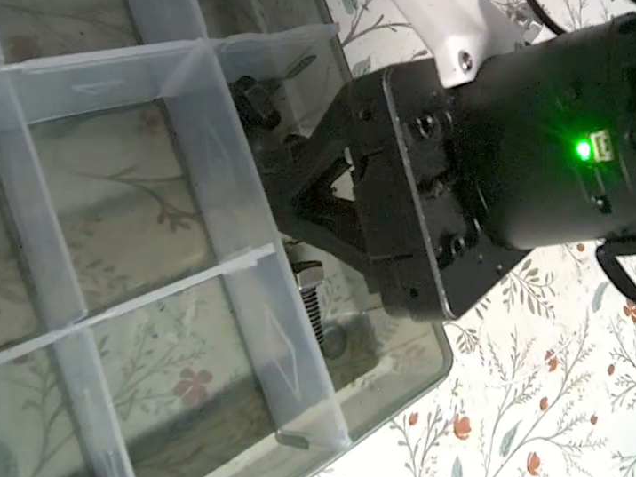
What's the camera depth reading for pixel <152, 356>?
about 25.2cm
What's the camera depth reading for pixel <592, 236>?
about 15.8cm
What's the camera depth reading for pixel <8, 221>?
about 23.6cm
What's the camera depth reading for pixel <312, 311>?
about 26.8cm
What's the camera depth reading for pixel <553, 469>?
about 34.6cm
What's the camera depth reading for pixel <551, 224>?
about 16.0cm
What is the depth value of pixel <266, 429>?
about 26.8cm
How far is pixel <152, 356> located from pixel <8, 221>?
about 6.9cm
